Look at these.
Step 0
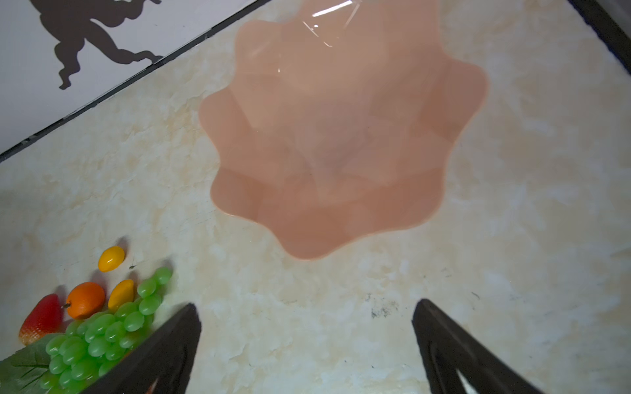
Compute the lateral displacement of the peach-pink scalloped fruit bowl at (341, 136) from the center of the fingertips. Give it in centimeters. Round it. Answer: 4cm to the right
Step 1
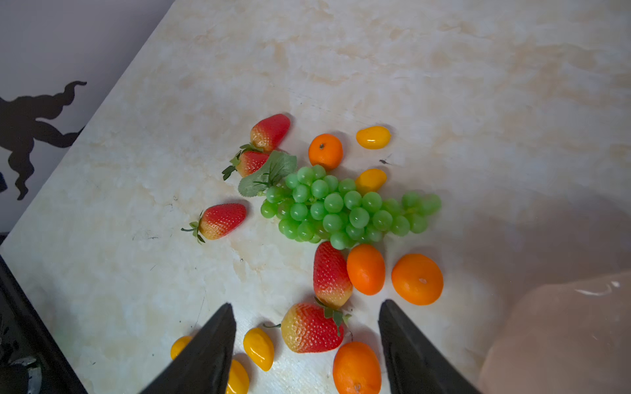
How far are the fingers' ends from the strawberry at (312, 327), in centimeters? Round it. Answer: 14cm
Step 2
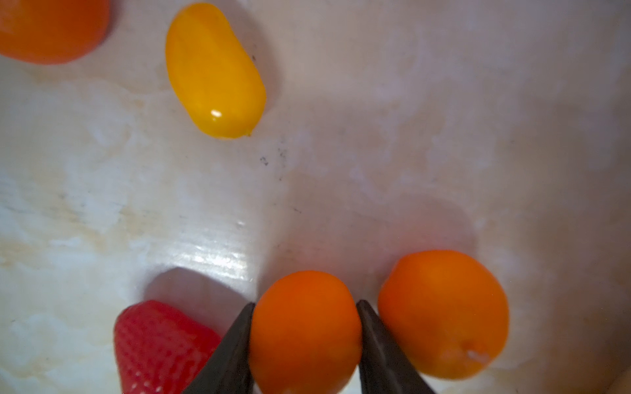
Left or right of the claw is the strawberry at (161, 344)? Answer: left
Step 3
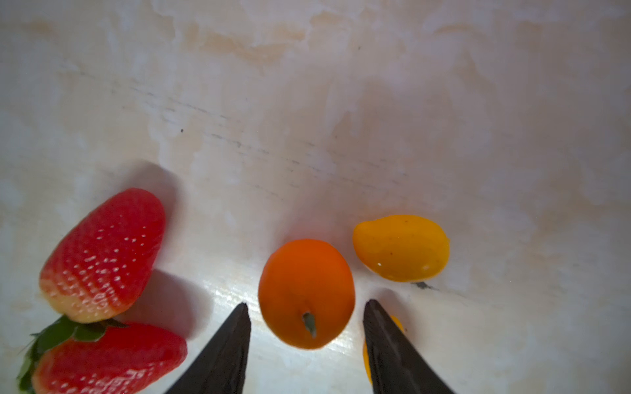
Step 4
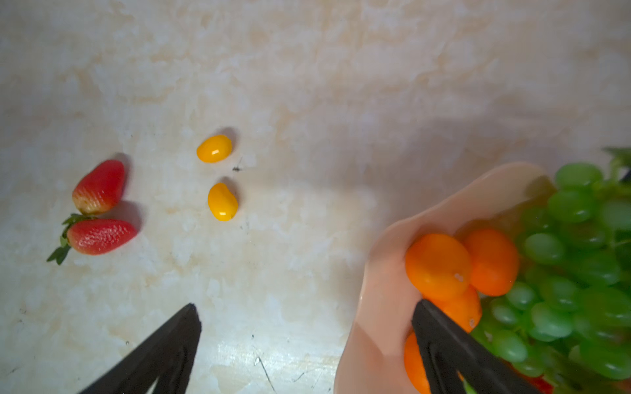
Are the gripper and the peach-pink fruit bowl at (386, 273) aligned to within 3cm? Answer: no
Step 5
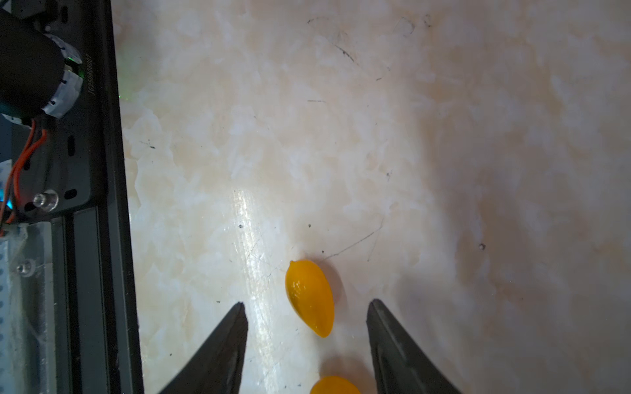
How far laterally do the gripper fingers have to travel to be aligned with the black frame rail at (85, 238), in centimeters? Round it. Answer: 17cm to the left
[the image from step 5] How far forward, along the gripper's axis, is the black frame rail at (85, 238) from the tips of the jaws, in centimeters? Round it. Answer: 7cm
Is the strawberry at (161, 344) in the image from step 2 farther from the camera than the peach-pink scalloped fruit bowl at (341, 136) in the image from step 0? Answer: no
